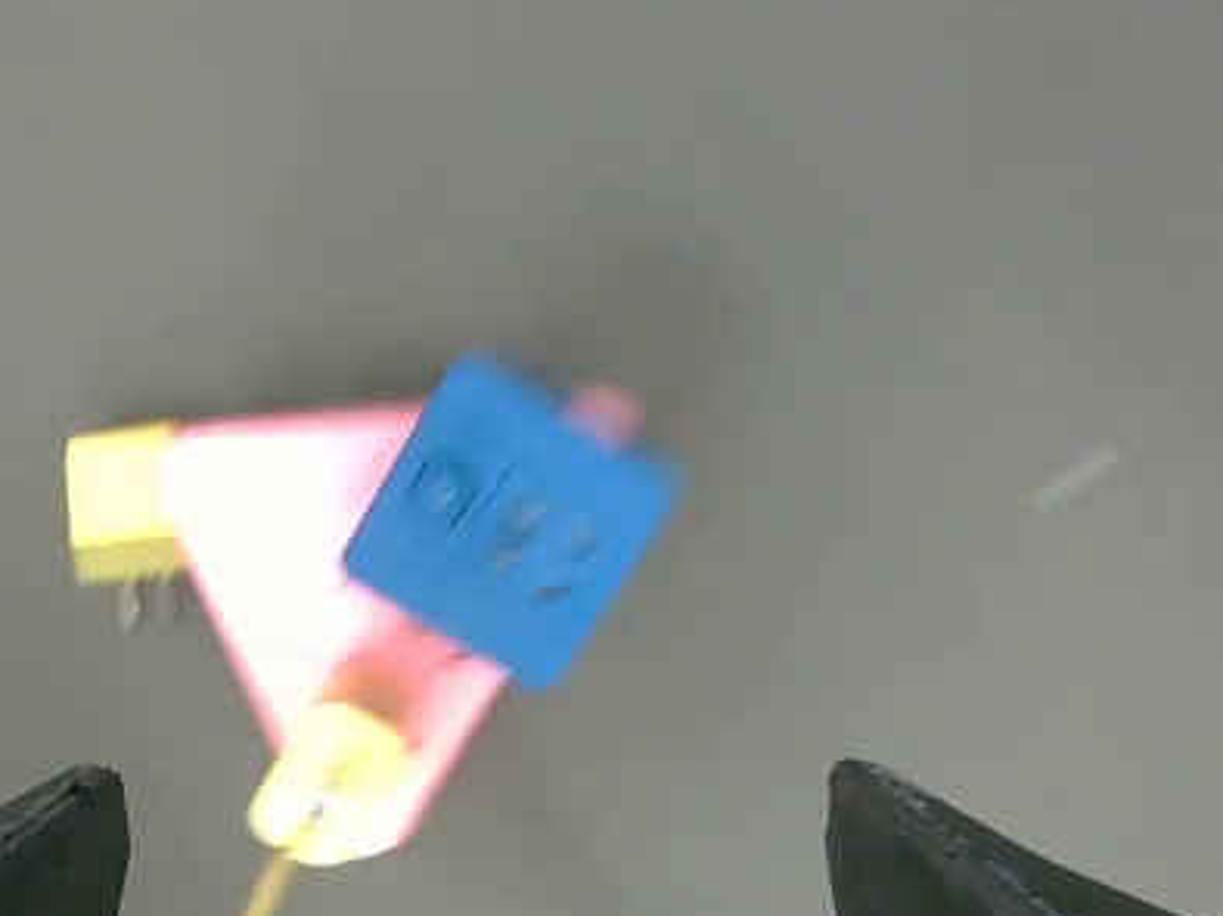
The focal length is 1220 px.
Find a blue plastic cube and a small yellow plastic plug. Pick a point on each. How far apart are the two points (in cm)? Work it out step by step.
Blue plastic cube: at (510, 523), depth ≈ 28.1 cm
Small yellow plastic plug: at (113, 495), depth ≈ 38.5 cm
Gap across the image ≈ 12.4 cm
Depth gap = 38.5 - 28.1 = 10.4 cm
Straight-line distance = √(gap across the image² + depth gap²) = √(12.4² + 10.4²) = 16.2 cm
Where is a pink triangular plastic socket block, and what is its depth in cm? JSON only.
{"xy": [277, 560], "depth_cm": 35.3}
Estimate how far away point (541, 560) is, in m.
0.282
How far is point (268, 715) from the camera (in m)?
0.369
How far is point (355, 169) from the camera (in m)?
0.382
